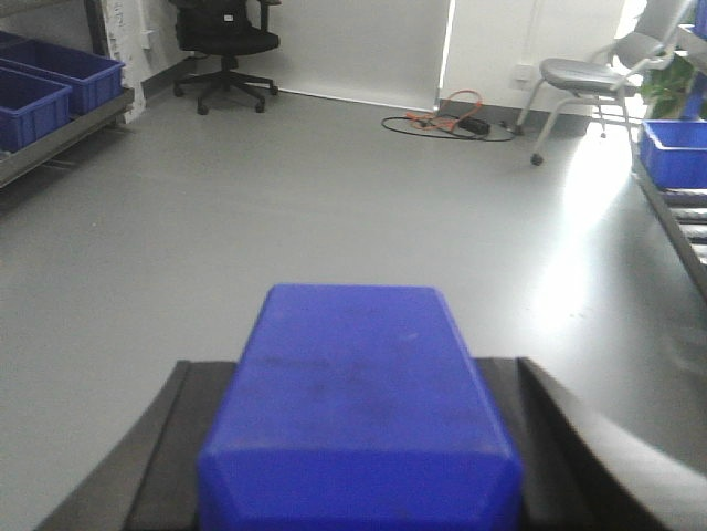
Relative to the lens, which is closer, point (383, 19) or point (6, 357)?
point (6, 357)

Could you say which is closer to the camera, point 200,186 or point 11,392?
point 11,392

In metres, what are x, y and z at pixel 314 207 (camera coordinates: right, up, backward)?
(-0.168, 0.167, -2.295)

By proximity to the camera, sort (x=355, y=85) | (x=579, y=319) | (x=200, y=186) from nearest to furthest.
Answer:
(x=579, y=319) < (x=200, y=186) < (x=355, y=85)

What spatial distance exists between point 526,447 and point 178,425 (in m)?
0.06

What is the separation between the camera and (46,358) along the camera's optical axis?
1470 millimetres

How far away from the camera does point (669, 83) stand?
2.71 metres

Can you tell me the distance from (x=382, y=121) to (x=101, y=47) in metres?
1.54

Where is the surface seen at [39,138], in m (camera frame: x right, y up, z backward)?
(-1.237, 0.425, -2.158)

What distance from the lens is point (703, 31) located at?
195.3 cm

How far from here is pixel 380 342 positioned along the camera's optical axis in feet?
0.32

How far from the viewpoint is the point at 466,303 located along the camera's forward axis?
178.6cm

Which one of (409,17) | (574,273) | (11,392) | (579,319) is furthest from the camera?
(409,17)

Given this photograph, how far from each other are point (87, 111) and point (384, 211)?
139.1 centimetres

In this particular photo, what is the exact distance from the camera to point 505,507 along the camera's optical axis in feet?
0.23

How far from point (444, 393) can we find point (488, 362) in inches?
1.00

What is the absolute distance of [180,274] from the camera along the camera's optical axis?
6.006 feet

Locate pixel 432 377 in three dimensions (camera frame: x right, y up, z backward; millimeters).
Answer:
(13, -21, -88)

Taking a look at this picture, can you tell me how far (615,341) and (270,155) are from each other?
178.0 centimetres

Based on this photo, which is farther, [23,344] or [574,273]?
[574,273]

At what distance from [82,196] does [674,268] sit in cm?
233.5

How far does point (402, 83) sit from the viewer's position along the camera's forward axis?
3385 millimetres

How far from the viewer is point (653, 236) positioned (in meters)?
2.25
